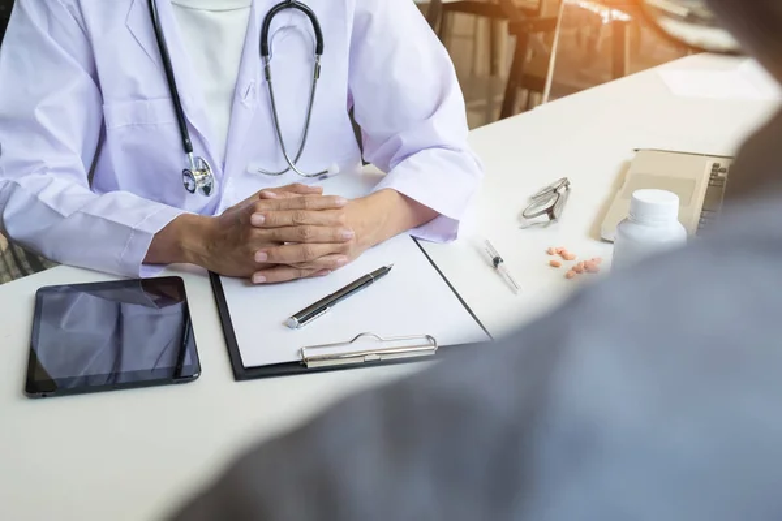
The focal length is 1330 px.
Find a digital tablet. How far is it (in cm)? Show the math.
Pixel: (111, 337)
Opposite edges: (30, 349), (192, 326)
Apparent size = √((192 − 30)² + (349 − 326)²) = 164 px
Actual size ≈ 14.6 cm
Distance = focal length × actual size / apparent size = 1330 × 14.6 / 164 = 118.4 cm
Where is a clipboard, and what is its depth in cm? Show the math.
Pixel: (351, 340)
Opposite edges: (228, 351), (486, 330)
Apparent size = √((486 − 228)² + (351 − 330)²) = 259 px
Actual size ≈ 22.4 cm
Distance = focal length × actual size / apparent size = 1330 × 22.4 / 259 = 115.0 cm
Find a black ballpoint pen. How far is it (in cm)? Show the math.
Pixel: (335, 298)
Opposite edges: (286, 324), (392, 265)
Apparent size = √((392 − 286)² + (324 − 265)²) = 121 px
Actual size ≈ 11.1 cm
Distance = focal length × actual size / apparent size = 1330 × 11.1 / 121 = 122.0 cm
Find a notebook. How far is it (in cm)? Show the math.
Pixel: (677, 180)
Opposite edges: (613, 199), (727, 175)
Apparent size = √((727 − 613)² + (199 − 175)²) = 116 px
Actual size ≈ 12.8 cm
Distance = focal length × actual size / apparent size = 1330 × 12.8 / 116 = 146.8 cm
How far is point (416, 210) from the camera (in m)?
1.403
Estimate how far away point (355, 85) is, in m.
1.567
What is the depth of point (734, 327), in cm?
55.9
